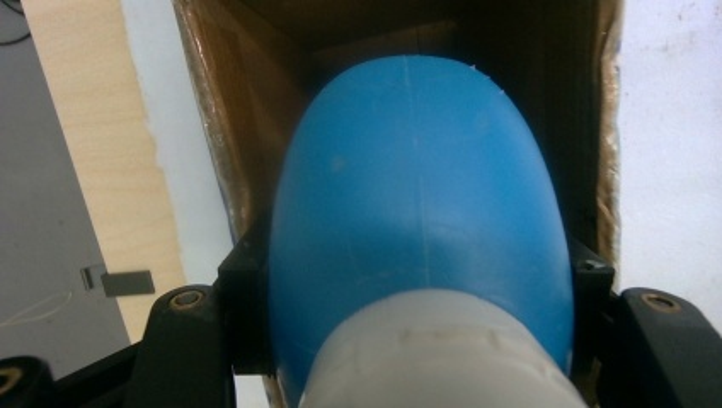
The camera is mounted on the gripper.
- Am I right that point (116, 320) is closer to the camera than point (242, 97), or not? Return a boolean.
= false
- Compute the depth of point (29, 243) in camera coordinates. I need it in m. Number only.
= 1.071
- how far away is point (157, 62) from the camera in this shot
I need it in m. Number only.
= 0.261
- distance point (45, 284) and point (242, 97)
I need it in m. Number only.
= 1.370
